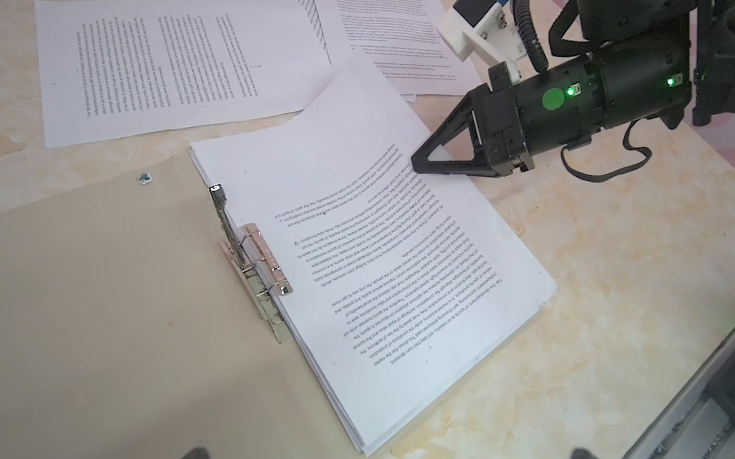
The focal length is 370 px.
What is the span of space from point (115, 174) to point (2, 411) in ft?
0.62

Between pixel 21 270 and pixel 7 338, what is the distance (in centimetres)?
5.0

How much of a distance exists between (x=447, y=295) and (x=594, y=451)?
168 millimetres

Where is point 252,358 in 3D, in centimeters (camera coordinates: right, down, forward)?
(-8.6, 9.2, 27.8)

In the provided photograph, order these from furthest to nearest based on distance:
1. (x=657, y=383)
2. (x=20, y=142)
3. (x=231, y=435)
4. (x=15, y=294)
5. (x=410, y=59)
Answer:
(x=410, y=59), (x=20, y=142), (x=657, y=383), (x=15, y=294), (x=231, y=435)

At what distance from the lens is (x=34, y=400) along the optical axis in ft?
0.80

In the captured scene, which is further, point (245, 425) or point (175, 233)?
point (175, 233)

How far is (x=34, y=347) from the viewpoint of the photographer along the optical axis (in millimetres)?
261

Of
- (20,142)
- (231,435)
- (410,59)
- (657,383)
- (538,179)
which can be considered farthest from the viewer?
(410,59)

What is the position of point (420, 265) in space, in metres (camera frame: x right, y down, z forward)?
(0.051, 0.033, 0.344)

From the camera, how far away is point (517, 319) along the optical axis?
0.33 meters

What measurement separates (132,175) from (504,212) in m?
0.37

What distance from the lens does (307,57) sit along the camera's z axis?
481 millimetres

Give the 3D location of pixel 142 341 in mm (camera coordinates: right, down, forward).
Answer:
(-163, 77, 273)

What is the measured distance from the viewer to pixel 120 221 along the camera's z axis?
0.32 metres

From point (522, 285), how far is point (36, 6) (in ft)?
1.95

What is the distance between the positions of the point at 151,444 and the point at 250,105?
314 millimetres

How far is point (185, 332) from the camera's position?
28.0cm

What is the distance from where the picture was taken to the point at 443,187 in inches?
15.83

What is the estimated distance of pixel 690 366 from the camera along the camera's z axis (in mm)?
336

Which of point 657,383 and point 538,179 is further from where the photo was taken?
point 538,179

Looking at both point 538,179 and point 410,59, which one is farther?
point 410,59

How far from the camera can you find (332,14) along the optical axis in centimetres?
54.0
